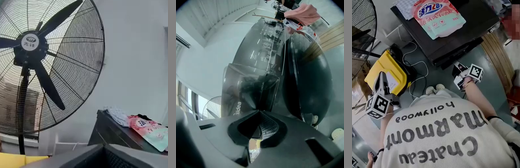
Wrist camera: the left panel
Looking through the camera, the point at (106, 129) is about 37.9 cm away.
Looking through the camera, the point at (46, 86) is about 39.4 cm away.
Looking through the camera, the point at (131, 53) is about 84.3 cm away.
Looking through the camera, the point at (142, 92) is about 98.0 cm away.
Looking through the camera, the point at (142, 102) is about 100.8 cm away.
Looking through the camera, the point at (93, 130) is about 48.8 cm away.
